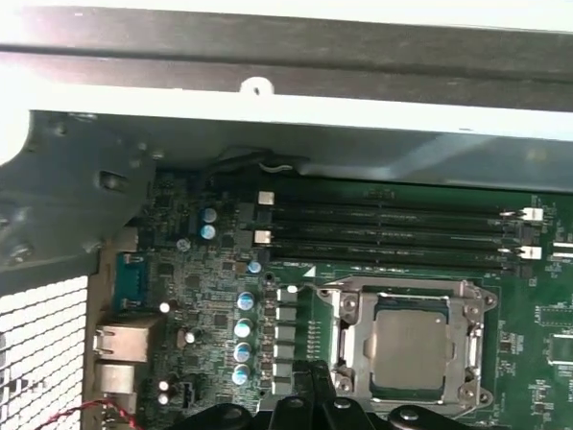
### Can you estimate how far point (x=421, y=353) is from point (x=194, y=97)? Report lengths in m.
I'd say 0.19 metres.

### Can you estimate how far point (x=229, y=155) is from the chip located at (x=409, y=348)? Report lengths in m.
I'd say 0.14 metres.

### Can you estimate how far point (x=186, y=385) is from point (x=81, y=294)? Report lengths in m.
I'd say 0.07 metres.

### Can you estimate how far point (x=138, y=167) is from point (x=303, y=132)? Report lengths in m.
I'd say 0.07 metres.

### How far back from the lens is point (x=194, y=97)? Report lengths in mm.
The camera is 67 millimetres from point (x=194, y=97).

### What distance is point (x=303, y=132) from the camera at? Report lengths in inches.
6 inches.

